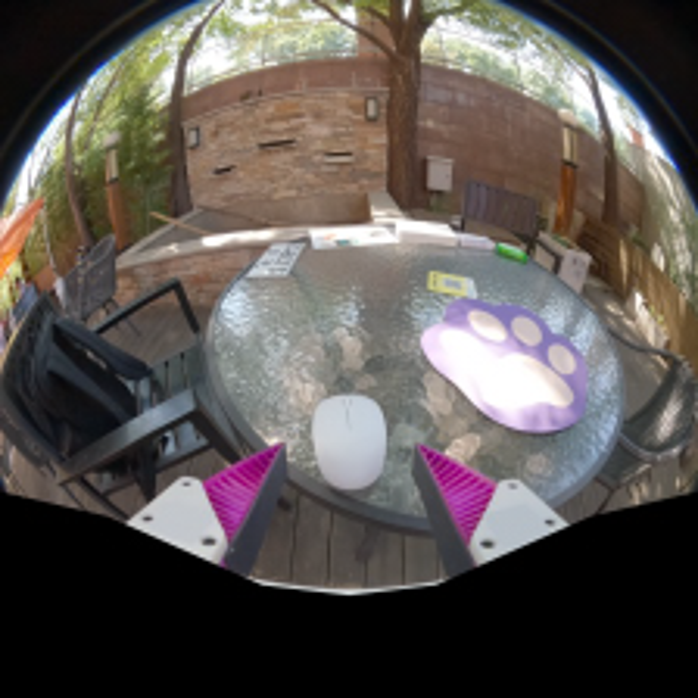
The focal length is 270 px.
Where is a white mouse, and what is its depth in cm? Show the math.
Pixel: (350, 440)
Edges: (316, 444), (384, 444)
Span in pixels = 384 − 316 = 68 px
Real span ≈ 5.4 cm
Depth = focal length × real span / span in pixels = 270 × 5.4 / 68 = 21.4 cm
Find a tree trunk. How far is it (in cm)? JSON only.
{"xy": [179, 197], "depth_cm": 276.8}
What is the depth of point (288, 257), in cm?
56.5
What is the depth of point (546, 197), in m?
2.740
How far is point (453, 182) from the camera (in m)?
2.913
